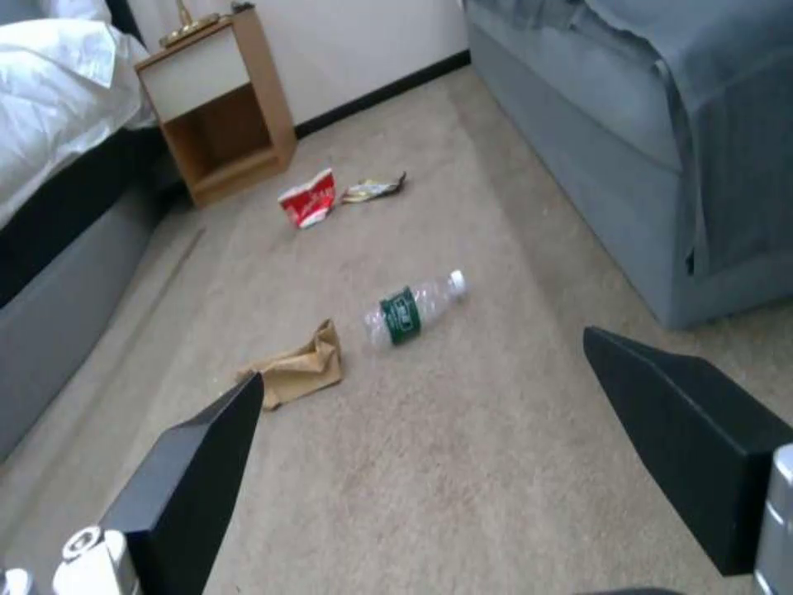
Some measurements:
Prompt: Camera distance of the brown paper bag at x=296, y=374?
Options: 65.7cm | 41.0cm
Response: 65.7cm

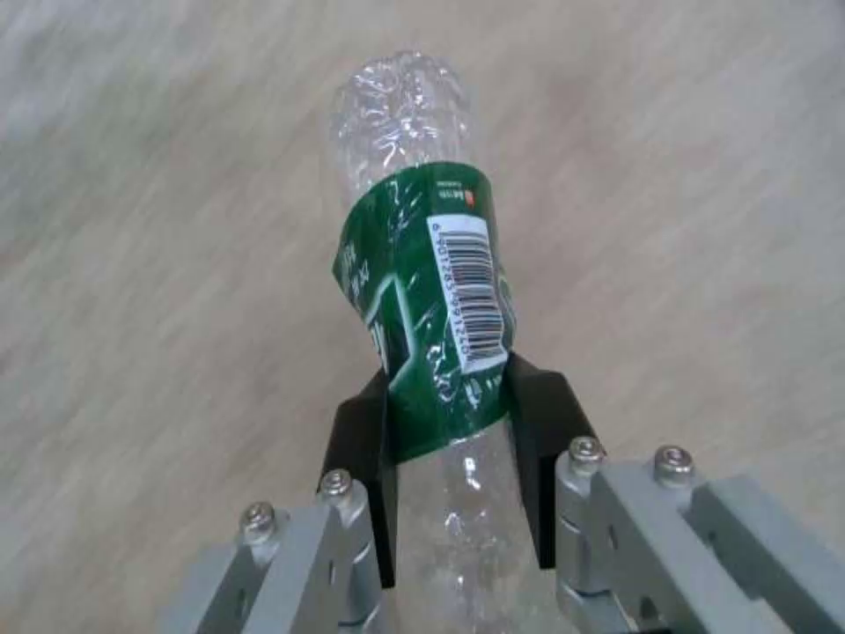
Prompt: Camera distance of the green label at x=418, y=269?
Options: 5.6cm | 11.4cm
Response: 11.4cm

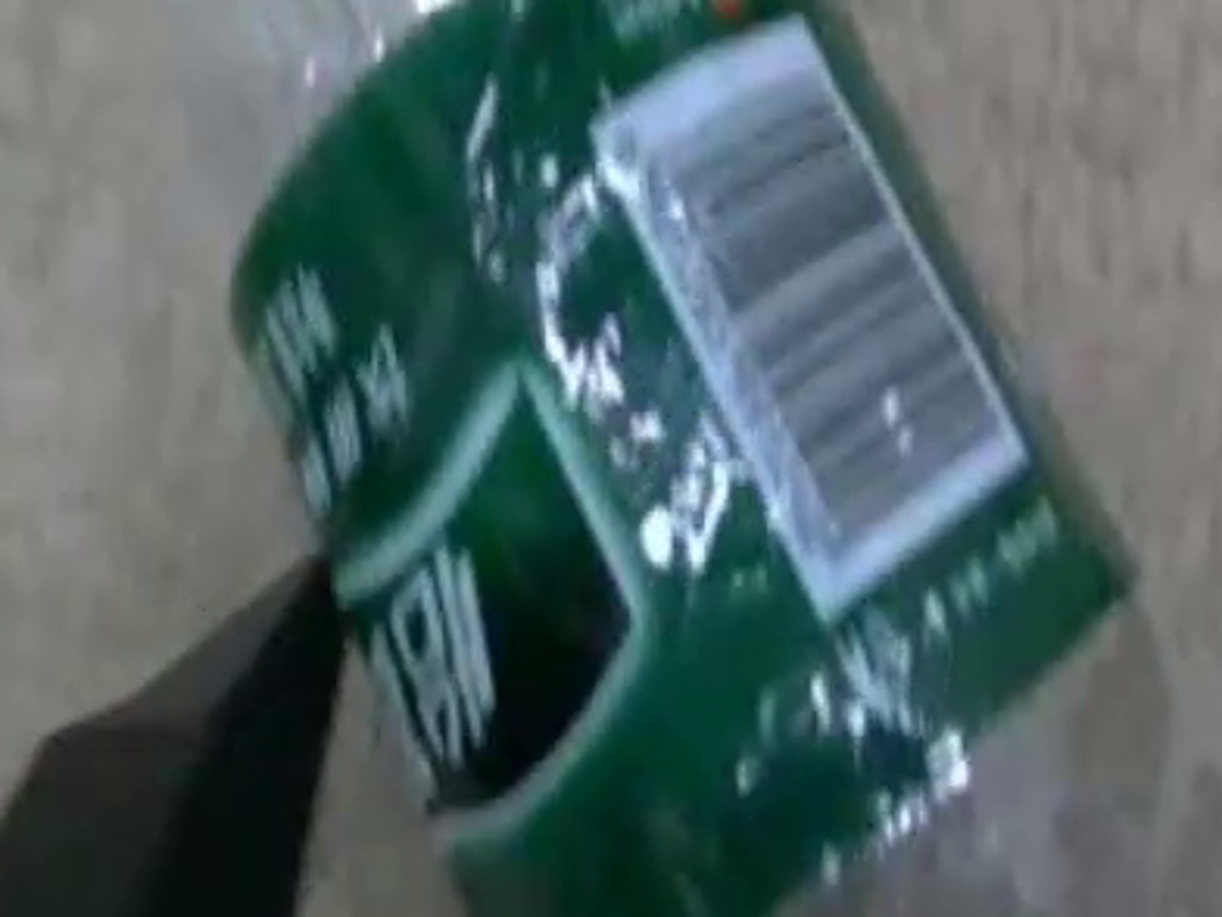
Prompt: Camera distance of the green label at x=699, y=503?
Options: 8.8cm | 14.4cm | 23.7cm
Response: 8.8cm

